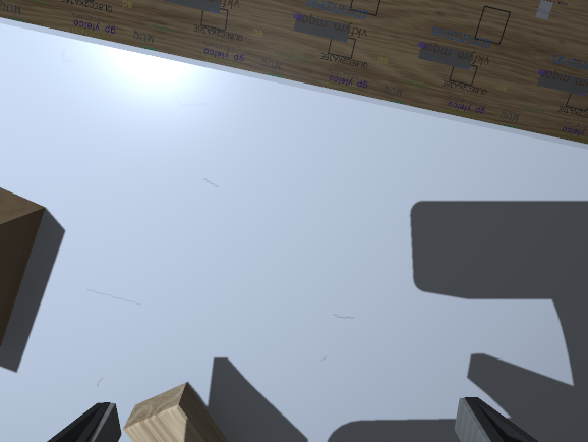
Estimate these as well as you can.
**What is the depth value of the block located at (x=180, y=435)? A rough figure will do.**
About 152 mm.

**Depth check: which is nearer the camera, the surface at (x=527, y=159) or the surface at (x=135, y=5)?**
the surface at (x=527, y=159)

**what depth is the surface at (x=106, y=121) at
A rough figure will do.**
Depth: 132 mm.

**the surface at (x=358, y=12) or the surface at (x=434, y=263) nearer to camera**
Closer: the surface at (x=434, y=263)

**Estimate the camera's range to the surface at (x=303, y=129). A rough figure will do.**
135 mm from the camera.

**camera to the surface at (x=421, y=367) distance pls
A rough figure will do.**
It's roughly 164 mm from the lens.

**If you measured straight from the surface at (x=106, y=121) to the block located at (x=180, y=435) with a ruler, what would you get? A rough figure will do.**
Somewhere around 129 mm.

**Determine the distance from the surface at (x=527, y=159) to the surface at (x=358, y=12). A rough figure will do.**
Looks like 897 mm.

